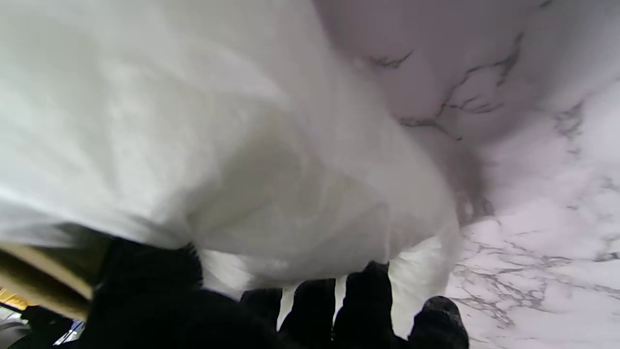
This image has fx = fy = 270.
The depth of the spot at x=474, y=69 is 110 millimeters.
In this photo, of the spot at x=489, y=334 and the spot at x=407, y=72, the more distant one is the spot at x=489, y=334.
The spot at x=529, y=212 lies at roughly 154 millimeters from the camera.
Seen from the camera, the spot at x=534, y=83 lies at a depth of 106 millimeters.
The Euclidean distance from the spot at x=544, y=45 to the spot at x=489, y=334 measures 312 millimeters.
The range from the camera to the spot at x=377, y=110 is 120 millimeters.
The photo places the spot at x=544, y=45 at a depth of 96 millimeters.
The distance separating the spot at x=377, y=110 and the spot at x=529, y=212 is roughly 115 millimeters.
